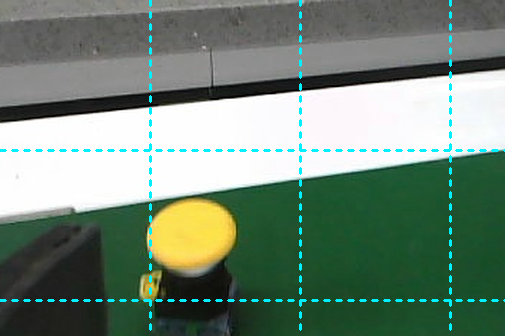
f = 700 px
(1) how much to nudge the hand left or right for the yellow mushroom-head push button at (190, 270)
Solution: 0.057 meters left
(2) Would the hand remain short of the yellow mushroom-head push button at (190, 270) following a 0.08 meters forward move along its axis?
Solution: Yes
